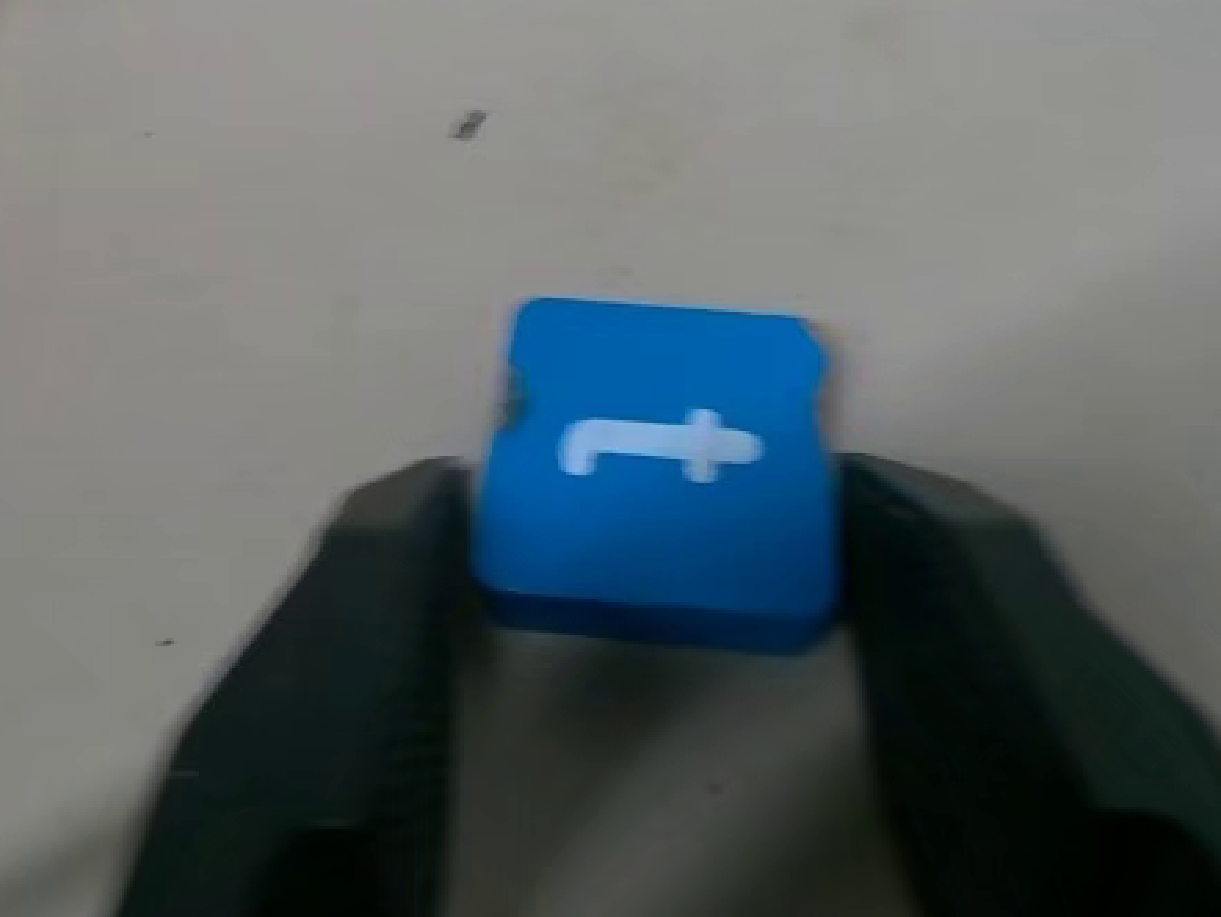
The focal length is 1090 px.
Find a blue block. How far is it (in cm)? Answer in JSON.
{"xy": [658, 470], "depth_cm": 9.5}
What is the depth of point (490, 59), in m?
0.143
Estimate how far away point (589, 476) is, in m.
0.095
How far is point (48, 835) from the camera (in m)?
0.093
